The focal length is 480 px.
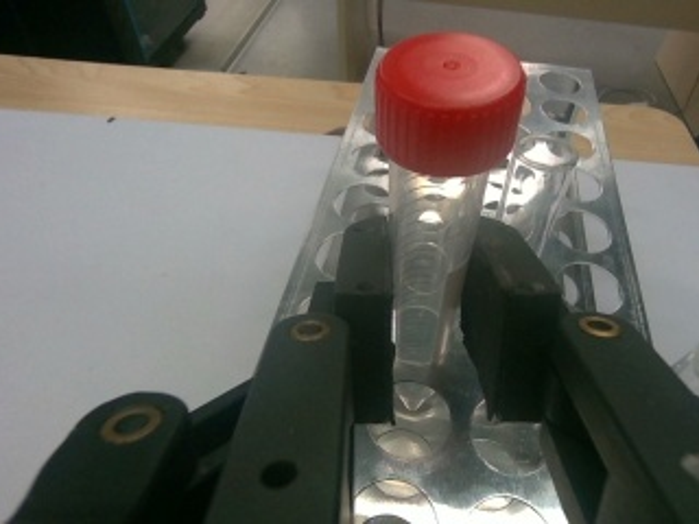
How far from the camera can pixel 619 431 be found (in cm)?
5.1

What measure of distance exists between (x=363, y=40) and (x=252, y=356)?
1504 millimetres

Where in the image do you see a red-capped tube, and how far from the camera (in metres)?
(433, 219), 0.075 metres

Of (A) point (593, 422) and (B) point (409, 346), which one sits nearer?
(A) point (593, 422)

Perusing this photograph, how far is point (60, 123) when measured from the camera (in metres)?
0.31

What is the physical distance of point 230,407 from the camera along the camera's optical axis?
75mm

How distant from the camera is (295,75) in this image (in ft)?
5.50

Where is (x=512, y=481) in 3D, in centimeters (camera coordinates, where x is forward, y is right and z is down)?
(9.9, 3.5, 4.7)

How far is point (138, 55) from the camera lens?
57.39 inches

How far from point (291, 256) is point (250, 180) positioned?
6.4cm

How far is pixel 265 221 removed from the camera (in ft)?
0.83

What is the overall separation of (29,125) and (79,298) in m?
0.15

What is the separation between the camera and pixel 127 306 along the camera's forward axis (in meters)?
0.22

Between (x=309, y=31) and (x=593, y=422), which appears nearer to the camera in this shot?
(x=593, y=422)

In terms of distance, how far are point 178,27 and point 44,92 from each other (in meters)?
1.49

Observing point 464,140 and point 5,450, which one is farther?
point 5,450

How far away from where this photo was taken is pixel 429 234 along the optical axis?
78 mm

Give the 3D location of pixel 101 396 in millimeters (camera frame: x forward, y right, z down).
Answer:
(194, -96, 53)
